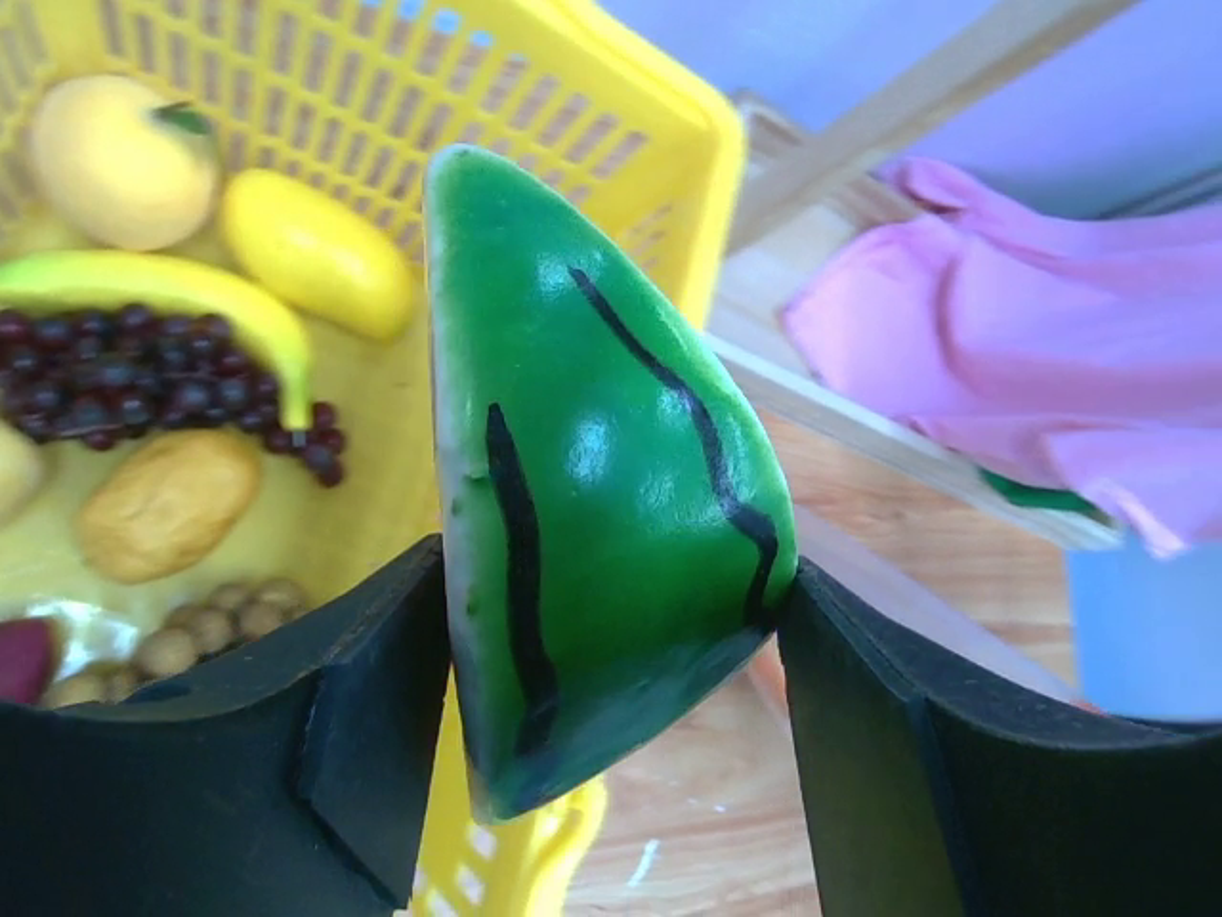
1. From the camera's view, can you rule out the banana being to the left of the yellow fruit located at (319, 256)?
no
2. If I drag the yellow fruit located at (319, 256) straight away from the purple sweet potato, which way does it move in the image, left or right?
right
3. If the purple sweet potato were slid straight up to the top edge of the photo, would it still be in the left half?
yes
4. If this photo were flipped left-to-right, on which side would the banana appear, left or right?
right
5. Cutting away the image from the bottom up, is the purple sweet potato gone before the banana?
yes
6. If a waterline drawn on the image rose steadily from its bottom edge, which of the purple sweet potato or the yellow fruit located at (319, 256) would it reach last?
the yellow fruit
